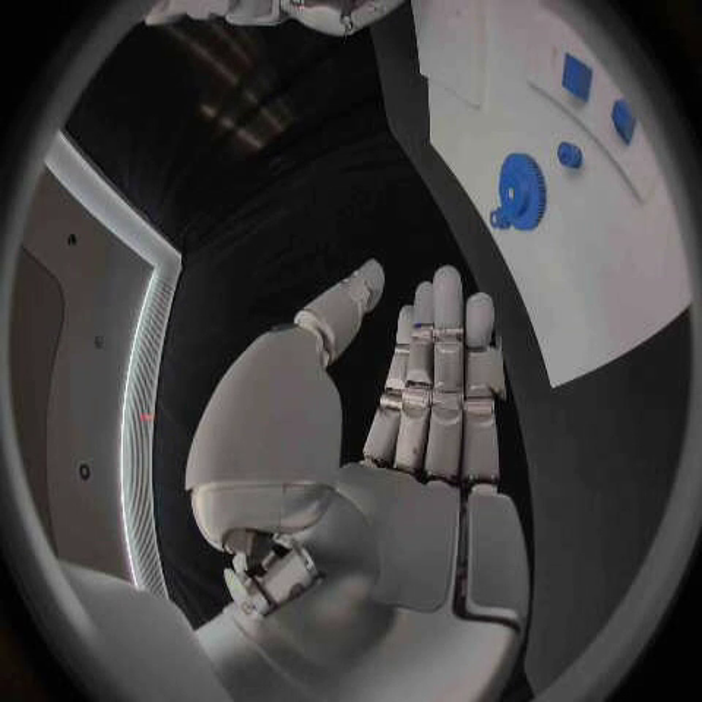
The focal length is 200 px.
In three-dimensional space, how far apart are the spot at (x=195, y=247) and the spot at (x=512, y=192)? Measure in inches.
76.4 inches
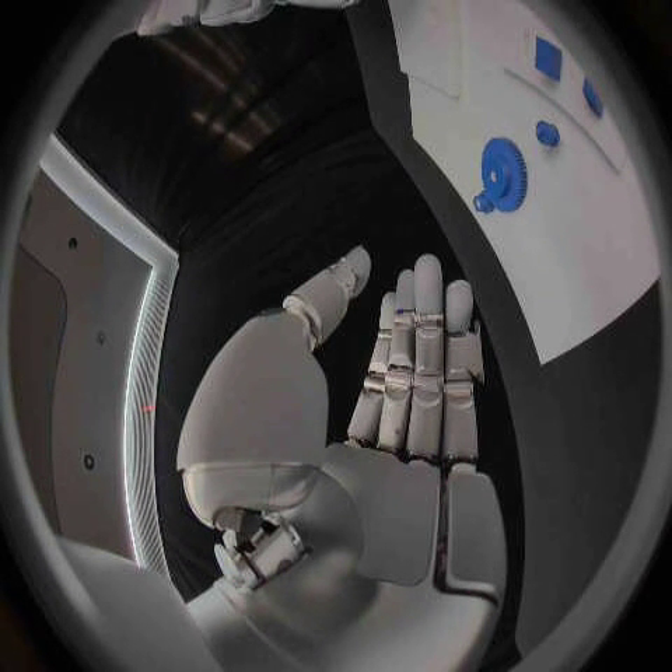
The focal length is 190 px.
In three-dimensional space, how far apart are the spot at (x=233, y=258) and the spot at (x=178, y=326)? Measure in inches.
25.1 inches
